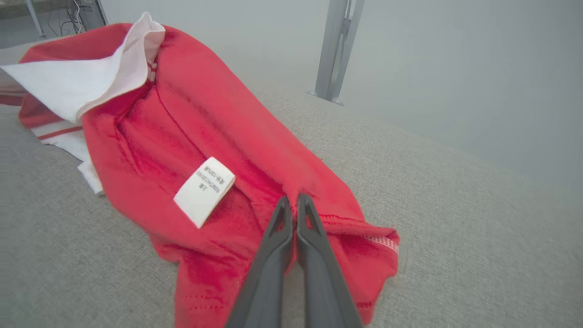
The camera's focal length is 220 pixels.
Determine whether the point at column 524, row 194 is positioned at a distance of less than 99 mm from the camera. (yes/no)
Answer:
no
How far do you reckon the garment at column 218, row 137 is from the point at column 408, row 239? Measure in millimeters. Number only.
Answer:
159
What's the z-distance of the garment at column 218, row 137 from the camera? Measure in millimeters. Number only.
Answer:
146
